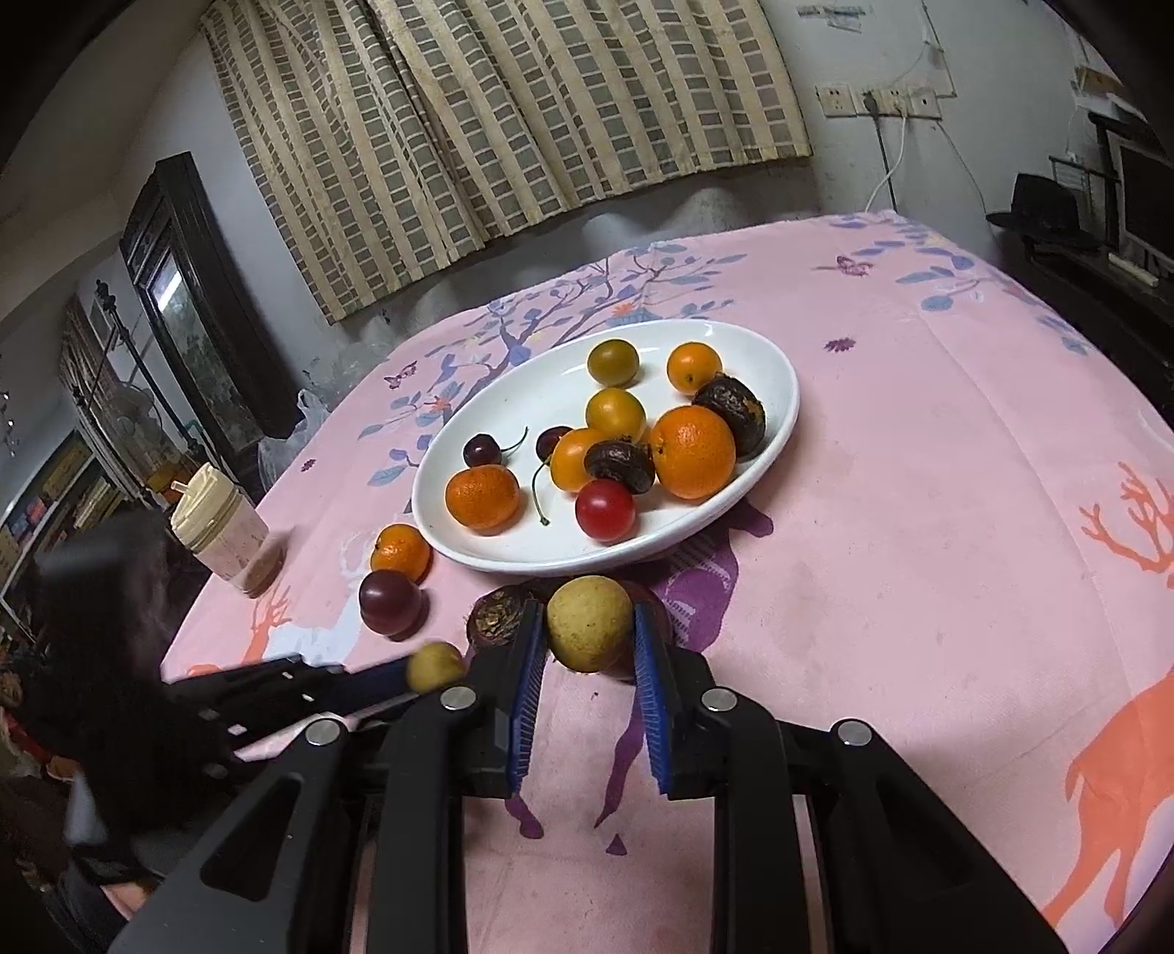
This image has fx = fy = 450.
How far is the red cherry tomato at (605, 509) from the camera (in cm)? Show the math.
Physical span ≈ 2.9 cm
Opposite edges: (584, 531), (626, 489)
Apparent span = √((626 − 584)² + (531 − 489)²) = 59 px
Depth = focal length × physical span ÷ apparent span = 450 × 2.9 ÷ 59 = 22.1 cm
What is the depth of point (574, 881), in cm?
11.7
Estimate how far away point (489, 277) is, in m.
1.11
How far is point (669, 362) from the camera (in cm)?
28.8
